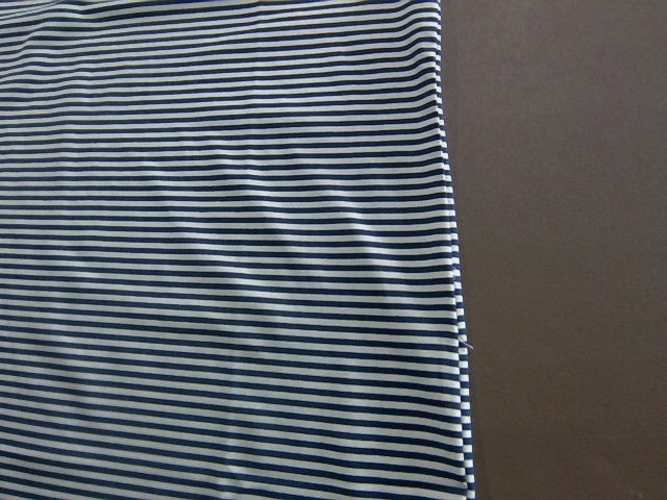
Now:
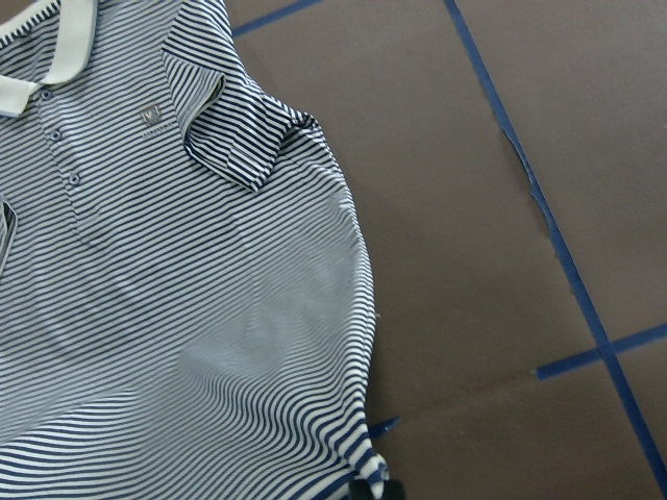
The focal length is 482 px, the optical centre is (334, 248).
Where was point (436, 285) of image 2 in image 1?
[576, 402]
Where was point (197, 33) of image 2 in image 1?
out of view
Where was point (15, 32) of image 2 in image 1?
out of view
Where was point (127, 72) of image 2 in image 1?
out of view
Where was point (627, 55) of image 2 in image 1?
out of view
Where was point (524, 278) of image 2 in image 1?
out of view
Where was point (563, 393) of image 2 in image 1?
out of view
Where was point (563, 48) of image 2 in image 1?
out of view
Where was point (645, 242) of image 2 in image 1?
out of view
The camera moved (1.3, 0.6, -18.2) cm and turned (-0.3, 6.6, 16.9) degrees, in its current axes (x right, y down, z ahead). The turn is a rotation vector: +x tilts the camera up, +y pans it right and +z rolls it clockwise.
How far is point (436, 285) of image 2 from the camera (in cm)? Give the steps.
Match in image 1: (576, 402)
Lens distortion: small
Corrected for the turn = (576, 402) rotated by (0.3, -6.6, -16.9) degrees = (542, 326)
Parallax in x = 542 - 436 = 106 px
Pixels from centre = 542 - 334 = 208 px
Depth = (focal length * move right - pixels from centre * move ahead) / parallax = (482 * 1.3 - 208 * (-18.2)) / 106 = (626.6 - (-3785.6)) / 106 = 4412.2 / 106 = 41.6 cm
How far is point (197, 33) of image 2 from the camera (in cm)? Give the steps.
Match in image 1: out of view, so can't triangulate
Depth ≈ 47.0 cm
